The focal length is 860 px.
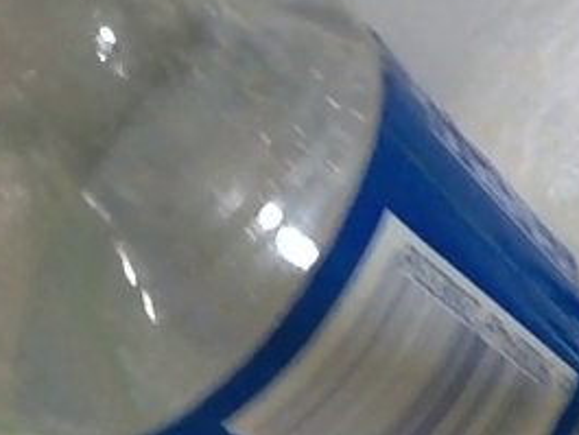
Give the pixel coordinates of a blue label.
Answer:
(352, 256)

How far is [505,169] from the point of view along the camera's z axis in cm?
14.2

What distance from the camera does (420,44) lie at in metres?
0.125

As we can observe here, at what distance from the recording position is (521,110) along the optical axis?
0.136 m

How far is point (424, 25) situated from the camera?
0.404 feet

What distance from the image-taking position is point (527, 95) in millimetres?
135
